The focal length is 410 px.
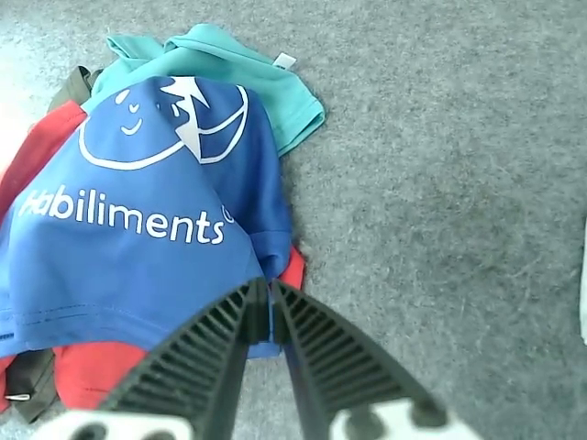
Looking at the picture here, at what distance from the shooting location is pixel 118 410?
0.078 m

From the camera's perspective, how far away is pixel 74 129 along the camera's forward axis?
11.16 inches

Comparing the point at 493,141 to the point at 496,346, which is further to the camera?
the point at 493,141

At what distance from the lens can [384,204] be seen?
31.5 centimetres

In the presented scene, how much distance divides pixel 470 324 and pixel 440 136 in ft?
0.466

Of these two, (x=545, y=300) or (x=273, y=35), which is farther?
(x=273, y=35)

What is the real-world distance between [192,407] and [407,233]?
0.251 meters

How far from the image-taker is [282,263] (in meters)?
0.288

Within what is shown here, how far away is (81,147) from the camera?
0.846 feet

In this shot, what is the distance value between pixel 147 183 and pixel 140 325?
0.092m

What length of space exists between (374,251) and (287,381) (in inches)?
4.41

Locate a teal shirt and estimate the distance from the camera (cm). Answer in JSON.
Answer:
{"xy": [239, 69], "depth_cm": 32.7}

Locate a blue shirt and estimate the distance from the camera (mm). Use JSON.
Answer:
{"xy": [138, 230], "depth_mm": 236}

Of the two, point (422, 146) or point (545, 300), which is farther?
point (422, 146)

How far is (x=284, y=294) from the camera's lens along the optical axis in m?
0.124

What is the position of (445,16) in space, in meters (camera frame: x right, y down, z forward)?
(0.130, -0.174, 0.353)

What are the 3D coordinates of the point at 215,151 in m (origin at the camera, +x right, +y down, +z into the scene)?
(-0.051, -0.046, 0.278)

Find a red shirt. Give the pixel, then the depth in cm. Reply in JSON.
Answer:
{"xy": [87, 368], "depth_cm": 27.9}

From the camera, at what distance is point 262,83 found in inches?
13.45

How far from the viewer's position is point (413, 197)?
0.313 meters
